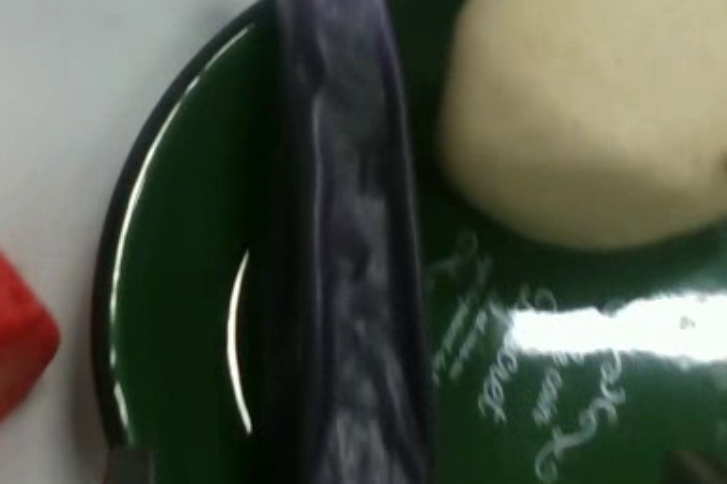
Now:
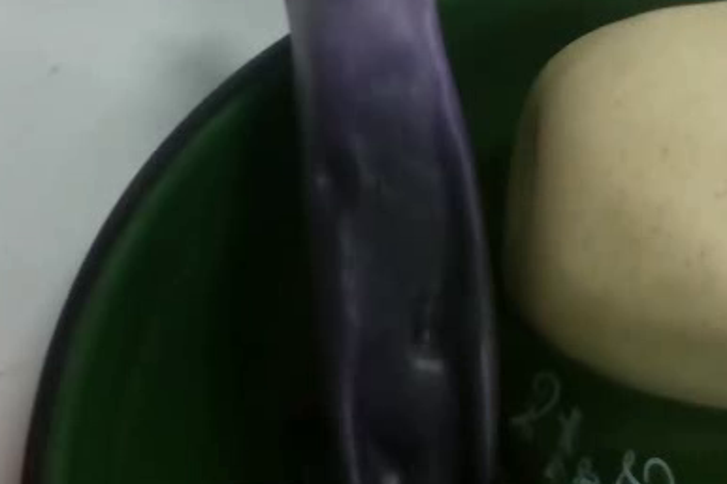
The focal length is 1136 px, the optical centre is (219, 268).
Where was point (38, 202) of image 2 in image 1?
[101, 110]
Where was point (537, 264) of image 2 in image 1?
[450, 131]
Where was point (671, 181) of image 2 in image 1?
[533, 66]
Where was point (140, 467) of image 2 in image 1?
[174, 280]
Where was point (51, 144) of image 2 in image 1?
[111, 69]
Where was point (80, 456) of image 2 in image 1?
[133, 265]
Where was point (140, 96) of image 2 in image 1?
[176, 37]
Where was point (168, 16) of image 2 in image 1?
out of view
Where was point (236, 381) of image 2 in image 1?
[243, 228]
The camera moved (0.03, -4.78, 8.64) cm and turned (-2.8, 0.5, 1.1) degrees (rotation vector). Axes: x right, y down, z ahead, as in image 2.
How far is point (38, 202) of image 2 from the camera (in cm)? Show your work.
Match in image 1: (101, 110)
Lens distortion: small
With the camera's turn undone = (101, 110) rotated by (2.8, -0.5, -1.1) degrees = (86, 55)
Disparity in y = 55 - 202 = -147 px
Pixels from centre = 55 - 268 = -213 px
Depth = (focal length × move down - pixels from centre × move ahead) / disparity = (1136 × (-4.78) - (-213) × 8.64) / (-147) = (-5430.08 - (-1840.32)) / (-147) = -3589.76 / (-147) = 24.4 cm
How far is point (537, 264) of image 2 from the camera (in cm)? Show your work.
Match in image 1: (450, 131)
Lens distortion: small
With the camera's turn undone = (450, 131) rotated by (2.8, -0.5, -1.1) degrees = (438, 70)
Disparity in y = 70 - 264 = -194 px
Pixels from centre = 70 - 268 = -198 px
Depth = (focal length × move down - pixels from centre × move ahead) / disparity = (1136 × (-4.78) - (-198) × 8.64) / (-194) = (-5430.08 - (-1710.72)) / (-194) = -3719.36 / (-194) = 19.2 cm
